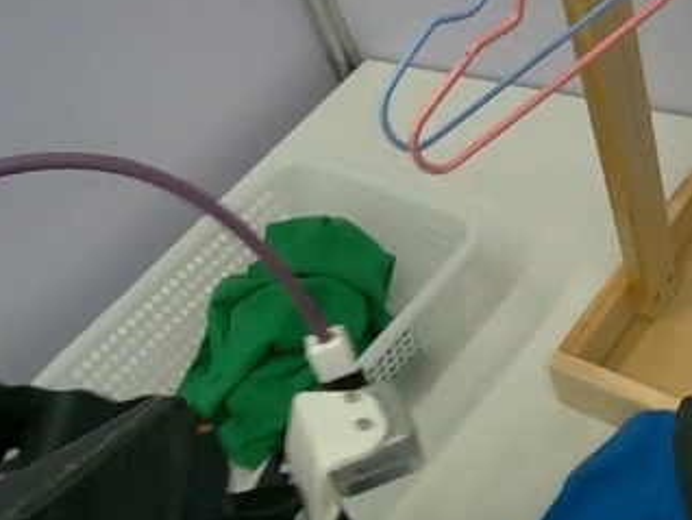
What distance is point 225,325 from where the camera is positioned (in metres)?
0.771

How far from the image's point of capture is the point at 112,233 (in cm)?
99.1

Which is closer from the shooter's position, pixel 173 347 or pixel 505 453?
pixel 505 453

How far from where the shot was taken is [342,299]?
2.348ft

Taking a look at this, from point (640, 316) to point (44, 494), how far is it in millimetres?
638

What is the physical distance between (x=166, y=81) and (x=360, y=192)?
0.319 metres

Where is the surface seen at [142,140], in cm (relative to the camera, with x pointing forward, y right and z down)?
(98.5, -22.3, -13.2)

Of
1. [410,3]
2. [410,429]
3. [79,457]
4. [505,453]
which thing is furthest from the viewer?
[410,3]

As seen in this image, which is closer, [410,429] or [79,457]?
[79,457]

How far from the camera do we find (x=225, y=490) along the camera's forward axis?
1.070ft

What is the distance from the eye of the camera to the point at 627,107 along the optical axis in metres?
0.540

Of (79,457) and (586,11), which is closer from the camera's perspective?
(79,457)

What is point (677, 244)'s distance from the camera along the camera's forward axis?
2.295 ft

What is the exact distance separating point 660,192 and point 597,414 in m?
0.174

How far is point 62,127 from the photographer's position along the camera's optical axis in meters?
0.914

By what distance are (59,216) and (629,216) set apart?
61.2cm

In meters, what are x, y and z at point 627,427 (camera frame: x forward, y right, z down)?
(0.576, 0.198, 0.118)

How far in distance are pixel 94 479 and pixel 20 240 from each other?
0.862m

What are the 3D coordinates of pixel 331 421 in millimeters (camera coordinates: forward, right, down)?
(373, -6, 71)

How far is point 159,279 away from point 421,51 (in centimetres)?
46.9

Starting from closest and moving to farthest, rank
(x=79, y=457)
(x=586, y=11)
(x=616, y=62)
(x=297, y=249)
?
1. (x=79, y=457)
2. (x=586, y=11)
3. (x=616, y=62)
4. (x=297, y=249)

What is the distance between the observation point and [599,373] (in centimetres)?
60.7

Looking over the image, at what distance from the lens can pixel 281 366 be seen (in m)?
0.705
